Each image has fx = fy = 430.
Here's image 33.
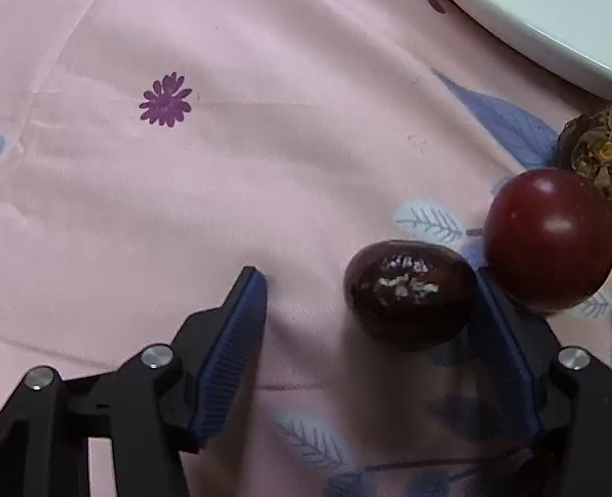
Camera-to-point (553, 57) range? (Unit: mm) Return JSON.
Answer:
{"answer_mm": 123}
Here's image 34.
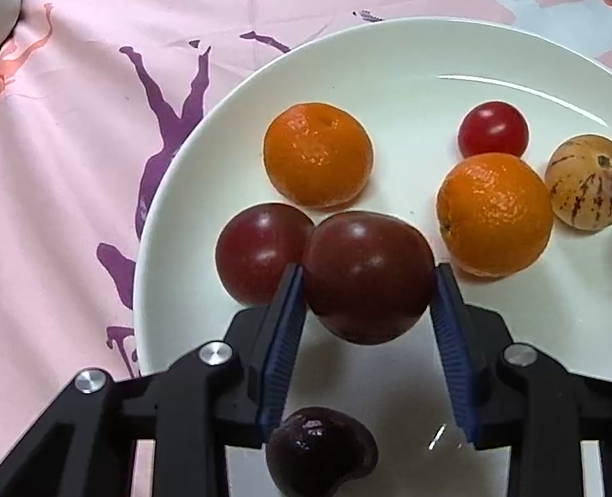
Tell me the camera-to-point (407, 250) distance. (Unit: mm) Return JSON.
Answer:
{"answer_mm": 110}
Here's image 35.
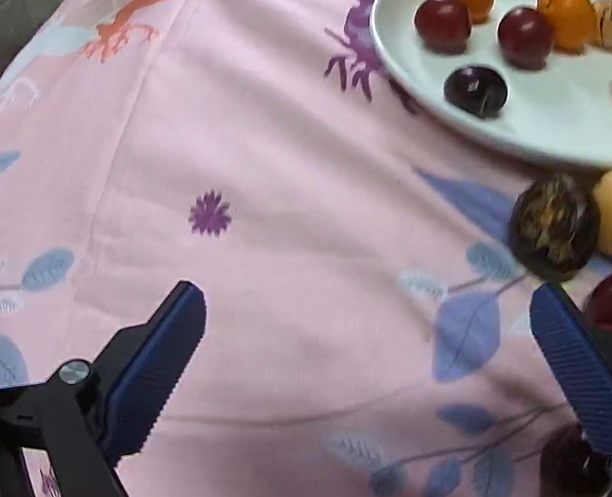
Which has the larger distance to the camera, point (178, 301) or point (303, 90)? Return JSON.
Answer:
{"answer": "point (303, 90)"}
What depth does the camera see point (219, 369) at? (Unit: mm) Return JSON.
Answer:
{"answer_mm": 182}
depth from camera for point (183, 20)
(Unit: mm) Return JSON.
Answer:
{"answer_mm": 351}
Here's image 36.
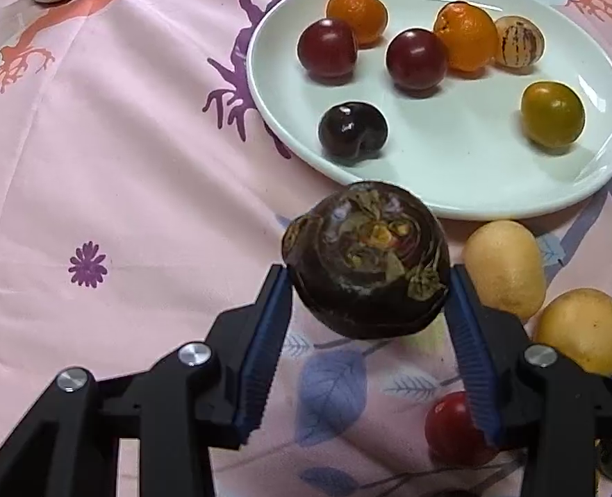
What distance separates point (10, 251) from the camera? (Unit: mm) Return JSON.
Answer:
{"answer_mm": 217}
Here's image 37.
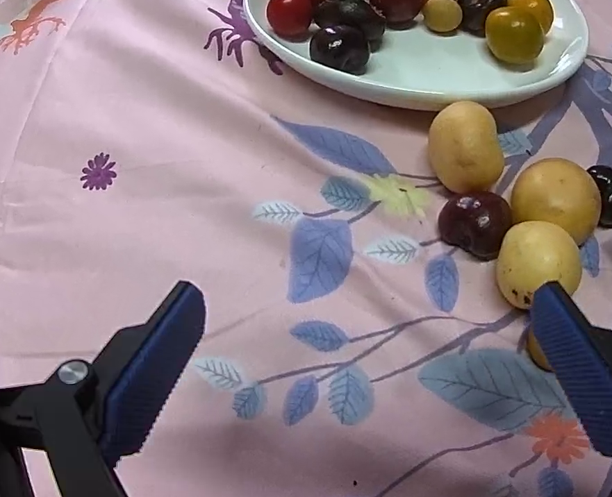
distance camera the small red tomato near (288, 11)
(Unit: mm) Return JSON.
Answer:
{"answer_mm": 244}
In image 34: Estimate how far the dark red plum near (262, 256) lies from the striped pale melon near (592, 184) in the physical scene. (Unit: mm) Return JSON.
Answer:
{"answer_mm": 126}
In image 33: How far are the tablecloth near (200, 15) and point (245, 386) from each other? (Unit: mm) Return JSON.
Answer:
{"answer_mm": 169}
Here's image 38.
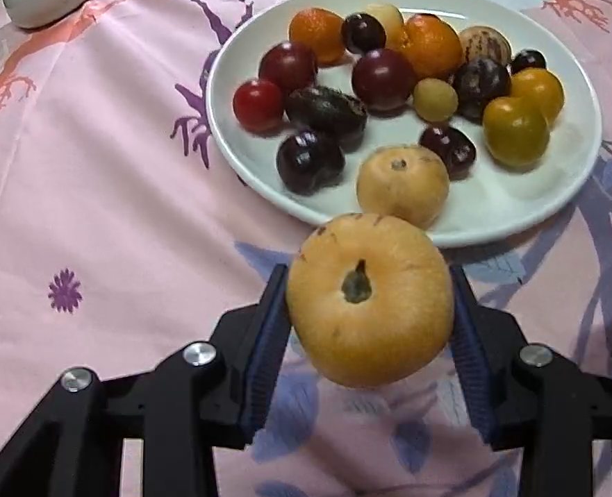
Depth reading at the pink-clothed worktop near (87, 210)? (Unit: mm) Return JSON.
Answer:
{"answer_mm": 248}
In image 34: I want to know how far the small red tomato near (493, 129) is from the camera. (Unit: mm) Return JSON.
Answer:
{"answer_mm": 160}
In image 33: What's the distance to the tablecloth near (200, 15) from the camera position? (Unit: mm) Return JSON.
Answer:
{"answer_mm": 184}
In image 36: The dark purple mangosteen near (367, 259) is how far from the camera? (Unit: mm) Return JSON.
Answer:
{"answer_mm": 104}
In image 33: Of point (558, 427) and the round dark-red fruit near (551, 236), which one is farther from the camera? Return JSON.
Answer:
{"answer": "round dark-red fruit near (551, 236)"}
